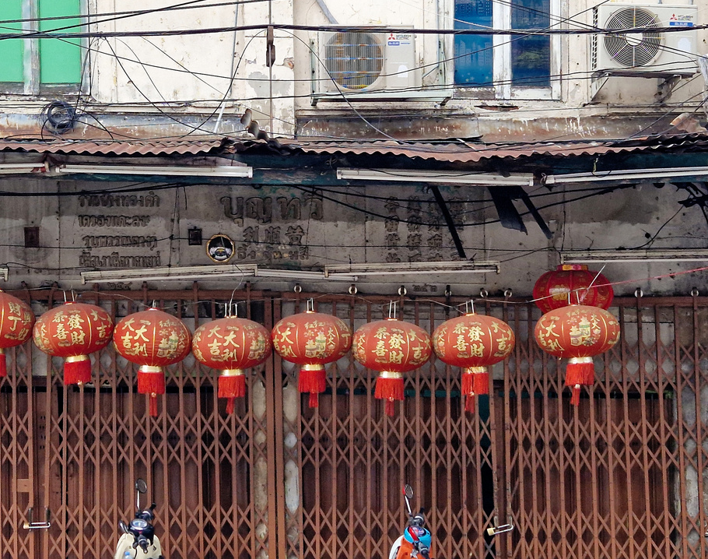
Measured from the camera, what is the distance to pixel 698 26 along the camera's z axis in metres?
7.75

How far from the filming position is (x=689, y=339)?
8212 mm

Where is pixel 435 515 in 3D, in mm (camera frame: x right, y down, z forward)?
(660, 1915, 8003)

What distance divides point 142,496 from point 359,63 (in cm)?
395

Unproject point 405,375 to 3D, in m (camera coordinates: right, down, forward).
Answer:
(0.42, 0.78, 7.98)

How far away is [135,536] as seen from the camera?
7.08m

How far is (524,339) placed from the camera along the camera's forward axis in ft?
26.6

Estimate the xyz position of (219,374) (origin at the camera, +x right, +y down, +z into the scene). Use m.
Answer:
(-1.09, 0.77, 7.87)

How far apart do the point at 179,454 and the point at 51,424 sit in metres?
1.06

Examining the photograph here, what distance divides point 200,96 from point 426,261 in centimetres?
237

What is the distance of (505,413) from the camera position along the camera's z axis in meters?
8.04

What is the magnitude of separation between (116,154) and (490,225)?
3.22m

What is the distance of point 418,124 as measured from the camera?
27.5 feet

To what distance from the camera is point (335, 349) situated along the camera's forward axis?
710cm

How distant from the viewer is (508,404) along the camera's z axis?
804 cm

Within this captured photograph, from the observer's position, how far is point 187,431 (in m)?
7.98

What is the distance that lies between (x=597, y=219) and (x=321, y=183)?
101 inches

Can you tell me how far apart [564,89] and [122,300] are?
416 cm
